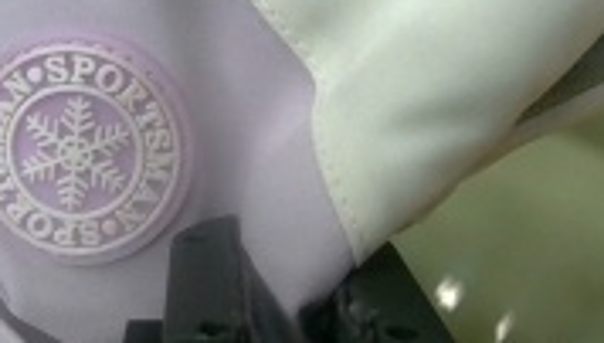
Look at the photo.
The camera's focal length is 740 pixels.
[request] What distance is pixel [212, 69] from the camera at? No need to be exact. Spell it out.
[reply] Nine centimetres.
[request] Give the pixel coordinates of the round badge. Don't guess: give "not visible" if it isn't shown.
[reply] [69, 151]
